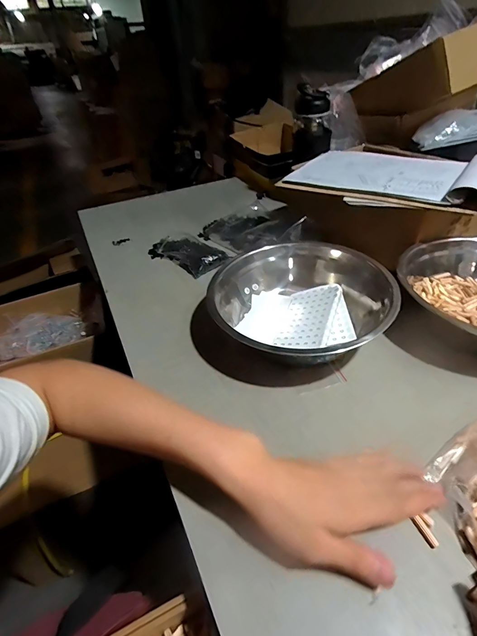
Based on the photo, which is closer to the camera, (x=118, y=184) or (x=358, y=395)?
(x=358, y=395)

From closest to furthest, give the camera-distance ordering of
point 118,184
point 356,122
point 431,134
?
1. point 431,134
2. point 356,122
3. point 118,184

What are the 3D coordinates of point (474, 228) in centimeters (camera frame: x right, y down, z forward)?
(43.2, -16.4, 61.6)

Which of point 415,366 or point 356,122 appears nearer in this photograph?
point 415,366

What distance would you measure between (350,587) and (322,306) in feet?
1.018

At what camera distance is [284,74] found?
126.4 cm

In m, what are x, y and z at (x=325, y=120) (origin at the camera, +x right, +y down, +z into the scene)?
(0.188, -0.428, 0.728)

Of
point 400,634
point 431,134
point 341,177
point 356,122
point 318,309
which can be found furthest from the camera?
point 356,122

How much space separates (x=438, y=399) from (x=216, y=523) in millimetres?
284

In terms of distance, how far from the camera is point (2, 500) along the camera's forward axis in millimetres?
761

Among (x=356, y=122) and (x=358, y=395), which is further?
(x=356, y=122)

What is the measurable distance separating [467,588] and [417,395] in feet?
0.610

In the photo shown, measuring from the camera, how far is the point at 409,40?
2.790 feet

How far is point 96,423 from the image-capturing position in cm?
31.4

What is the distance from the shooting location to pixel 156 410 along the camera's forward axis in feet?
1.056

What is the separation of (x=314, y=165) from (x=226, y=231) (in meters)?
0.215

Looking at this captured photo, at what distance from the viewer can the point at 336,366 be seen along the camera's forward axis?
0.444 m

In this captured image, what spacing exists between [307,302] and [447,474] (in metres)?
0.264

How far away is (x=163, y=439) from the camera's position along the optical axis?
11.95 inches

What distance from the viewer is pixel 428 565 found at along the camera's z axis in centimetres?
27.4

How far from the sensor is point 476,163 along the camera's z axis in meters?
0.561

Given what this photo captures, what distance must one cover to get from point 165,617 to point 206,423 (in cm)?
17.9

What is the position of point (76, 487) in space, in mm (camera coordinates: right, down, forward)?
(-394, 412, 819)
